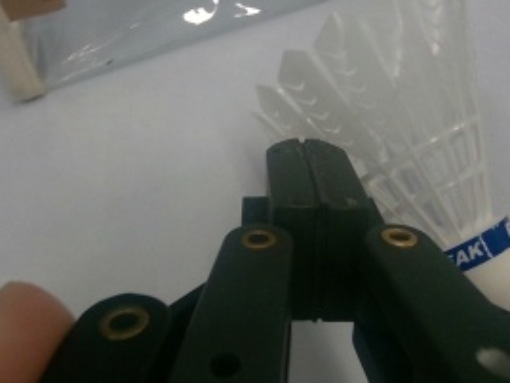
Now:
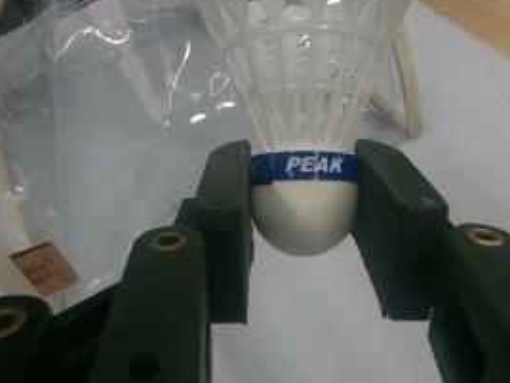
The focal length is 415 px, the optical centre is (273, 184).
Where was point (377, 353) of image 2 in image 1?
[495, 172]
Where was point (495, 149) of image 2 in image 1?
out of view
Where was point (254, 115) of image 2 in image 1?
moved
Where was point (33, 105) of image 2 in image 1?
out of view
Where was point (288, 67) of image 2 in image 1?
moved
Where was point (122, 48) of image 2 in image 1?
out of view
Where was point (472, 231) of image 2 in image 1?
on the gripper
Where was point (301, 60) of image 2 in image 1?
moved
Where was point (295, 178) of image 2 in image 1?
moved
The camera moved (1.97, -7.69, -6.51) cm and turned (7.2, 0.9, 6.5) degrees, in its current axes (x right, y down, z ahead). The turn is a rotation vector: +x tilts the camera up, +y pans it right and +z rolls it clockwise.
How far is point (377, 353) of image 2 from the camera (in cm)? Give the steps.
Match in image 1: (495, 172)
Lens distortion: small
Without the rotation = (495, 172) rotated by (-7.2, -0.9, -6.5) degrees = (487, 199)
Shift in y = 199 − 353 = -154 px
Pixels from centre = 199 − 184 = 15 px
Depth = (focal length × move down − pixels from centre × move ahead) ÷ shift = (415 × (-7.69) − 15 × (-6.51)) ÷ (-154) = (-3191.35 − (-97.65)) ÷ (-154) = -3093.7 ÷ (-154) = 20.1 cm
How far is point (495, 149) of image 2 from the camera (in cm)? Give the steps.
Match in image 1: out of view, so can't triangulate
Estimated depth ≈ 26.3 cm
